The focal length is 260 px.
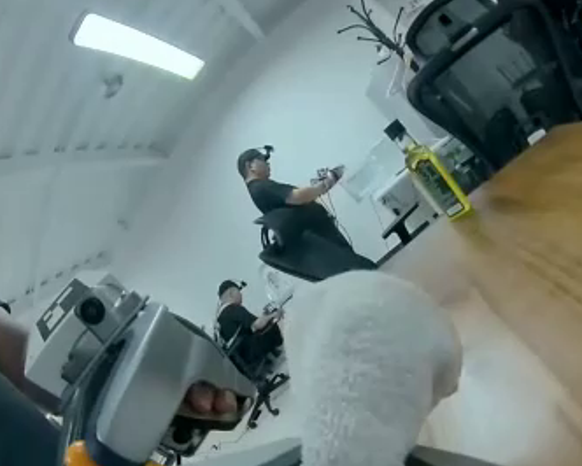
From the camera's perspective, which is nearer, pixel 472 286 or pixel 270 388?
pixel 472 286

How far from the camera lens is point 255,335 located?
2.381 meters

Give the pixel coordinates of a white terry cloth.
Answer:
(363,417)

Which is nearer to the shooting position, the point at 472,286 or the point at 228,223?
the point at 472,286

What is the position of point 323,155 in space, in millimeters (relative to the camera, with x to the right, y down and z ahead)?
(304, -785, 2702)

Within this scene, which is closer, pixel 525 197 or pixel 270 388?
pixel 525 197

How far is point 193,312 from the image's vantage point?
3.537 meters

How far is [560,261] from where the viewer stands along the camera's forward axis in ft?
0.556

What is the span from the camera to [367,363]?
0.211ft

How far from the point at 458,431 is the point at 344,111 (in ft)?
9.213

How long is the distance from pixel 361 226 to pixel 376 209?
0.225 metres

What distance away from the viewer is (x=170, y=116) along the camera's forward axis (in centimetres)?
303.9

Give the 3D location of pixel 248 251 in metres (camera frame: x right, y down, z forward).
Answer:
(-0.499, 0.203, 3.141)

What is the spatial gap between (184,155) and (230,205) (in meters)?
0.844

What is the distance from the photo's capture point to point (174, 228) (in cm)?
339.3

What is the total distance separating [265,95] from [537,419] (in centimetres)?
315.3

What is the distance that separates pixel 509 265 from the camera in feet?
0.748

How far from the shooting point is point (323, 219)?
143.6 centimetres
